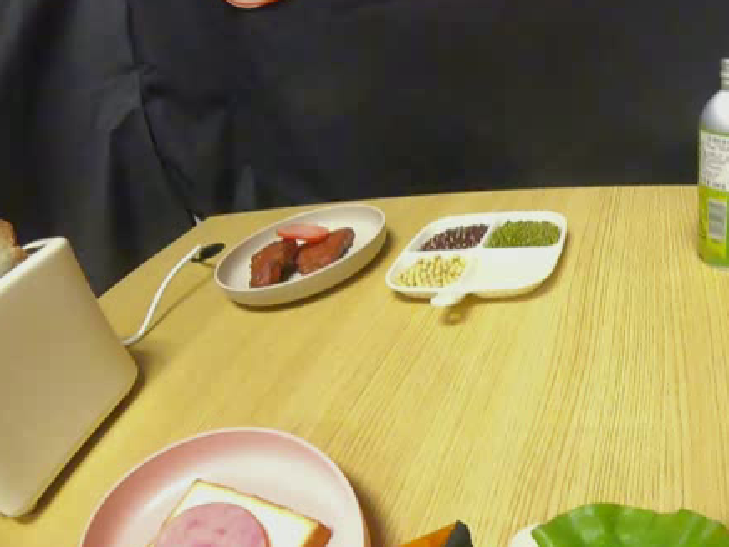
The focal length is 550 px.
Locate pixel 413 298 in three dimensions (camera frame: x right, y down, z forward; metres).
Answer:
(0.043, 0.025, 0.476)

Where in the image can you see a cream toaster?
(17, 373)

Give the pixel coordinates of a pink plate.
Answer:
[119, 516]

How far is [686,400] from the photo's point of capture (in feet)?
0.87

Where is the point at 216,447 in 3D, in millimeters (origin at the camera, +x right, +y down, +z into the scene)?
(-103, 117, 327)

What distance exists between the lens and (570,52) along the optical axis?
0.61 metres

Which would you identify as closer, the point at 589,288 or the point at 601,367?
the point at 601,367

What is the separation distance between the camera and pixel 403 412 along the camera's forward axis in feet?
1.14

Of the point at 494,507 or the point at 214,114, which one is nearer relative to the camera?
the point at 494,507

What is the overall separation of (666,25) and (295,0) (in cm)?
59.3

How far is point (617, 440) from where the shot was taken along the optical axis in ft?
0.85

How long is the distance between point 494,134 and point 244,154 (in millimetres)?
555

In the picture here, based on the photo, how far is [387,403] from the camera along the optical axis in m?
0.36

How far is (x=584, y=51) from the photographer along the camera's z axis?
0.60 meters

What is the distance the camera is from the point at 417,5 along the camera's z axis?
0.70 meters

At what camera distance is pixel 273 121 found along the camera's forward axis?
98.9cm

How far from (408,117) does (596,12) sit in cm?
32.8

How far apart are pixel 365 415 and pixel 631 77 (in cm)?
54.6

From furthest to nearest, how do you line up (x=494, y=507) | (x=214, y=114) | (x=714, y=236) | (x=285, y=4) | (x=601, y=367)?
(x=214, y=114) → (x=285, y=4) → (x=714, y=236) → (x=601, y=367) → (x=494, y=507)
